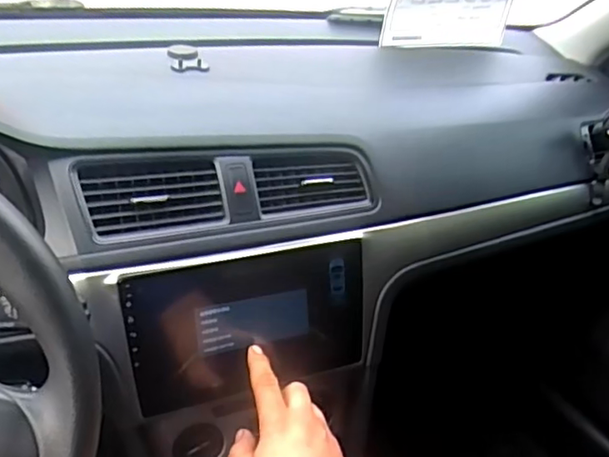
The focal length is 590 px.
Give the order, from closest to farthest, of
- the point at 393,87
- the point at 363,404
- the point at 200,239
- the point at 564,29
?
the point at 200,239, the point at 363,404, the point at 393,87, the point at 564,29

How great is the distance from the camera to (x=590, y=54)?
0.960 m

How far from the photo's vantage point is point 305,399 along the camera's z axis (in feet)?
1.823

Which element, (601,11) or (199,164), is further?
(601,11)

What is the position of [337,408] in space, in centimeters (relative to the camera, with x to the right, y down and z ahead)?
(4.0, 21.2, 69.7)

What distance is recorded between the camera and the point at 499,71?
88.6 cm

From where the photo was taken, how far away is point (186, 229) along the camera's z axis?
572 millimetres

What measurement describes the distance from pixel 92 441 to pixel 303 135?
361mm

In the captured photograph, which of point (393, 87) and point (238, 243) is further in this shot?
point (393, 87)

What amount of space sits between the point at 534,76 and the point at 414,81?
0.225m

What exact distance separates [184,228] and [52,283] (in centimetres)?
21.7

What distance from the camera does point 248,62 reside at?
0.734 metres

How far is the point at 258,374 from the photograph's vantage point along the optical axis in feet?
1.834

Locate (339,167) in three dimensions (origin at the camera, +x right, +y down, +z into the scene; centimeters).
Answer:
(3.8, -6.6, 63.6)

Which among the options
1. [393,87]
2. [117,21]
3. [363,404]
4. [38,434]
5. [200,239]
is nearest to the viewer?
[38,434]

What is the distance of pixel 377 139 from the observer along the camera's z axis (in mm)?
643

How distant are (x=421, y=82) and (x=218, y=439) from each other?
516 millimetres

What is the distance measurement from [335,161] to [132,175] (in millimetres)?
207

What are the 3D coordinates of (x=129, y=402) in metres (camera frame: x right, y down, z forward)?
(-0.165, 0.165, 0.571)

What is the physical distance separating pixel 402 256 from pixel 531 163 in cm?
24.0

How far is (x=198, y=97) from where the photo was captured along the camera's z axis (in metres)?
0.644

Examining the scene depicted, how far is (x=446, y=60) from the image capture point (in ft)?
2.910

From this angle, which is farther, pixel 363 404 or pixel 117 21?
pixel 117 21
